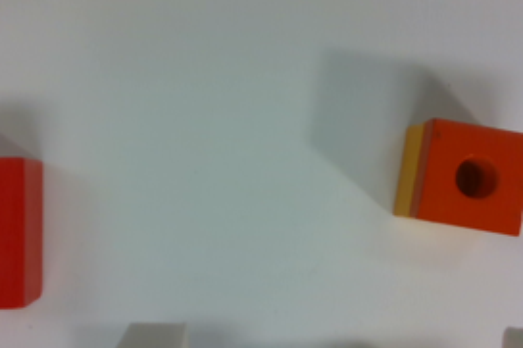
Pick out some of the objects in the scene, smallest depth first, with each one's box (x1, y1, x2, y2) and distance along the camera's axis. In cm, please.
yellow block: [394, 125, 425, 217]; 24.7 cm
orange block with hole: [394, 119, 523, 236]; 24.7 cm

